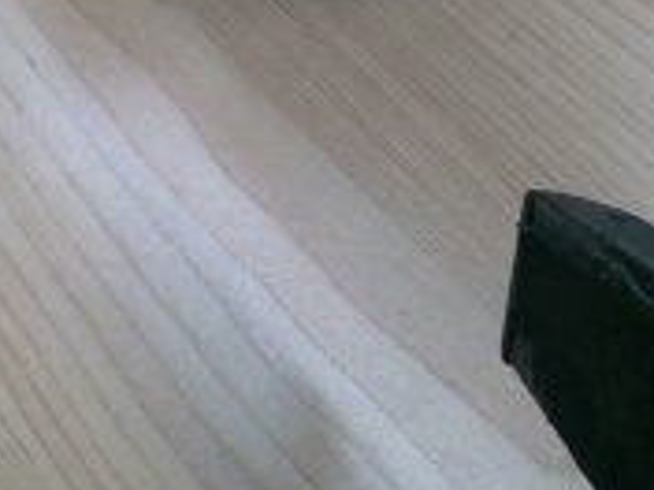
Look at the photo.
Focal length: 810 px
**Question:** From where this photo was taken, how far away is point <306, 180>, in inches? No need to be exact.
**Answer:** 7

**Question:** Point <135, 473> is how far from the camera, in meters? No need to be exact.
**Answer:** 0.15

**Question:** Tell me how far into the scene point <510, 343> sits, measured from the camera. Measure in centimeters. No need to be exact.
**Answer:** 11

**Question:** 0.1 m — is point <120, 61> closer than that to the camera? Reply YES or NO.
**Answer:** NO

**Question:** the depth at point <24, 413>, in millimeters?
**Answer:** 146

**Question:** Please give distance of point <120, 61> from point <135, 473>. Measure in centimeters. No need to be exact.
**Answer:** 9

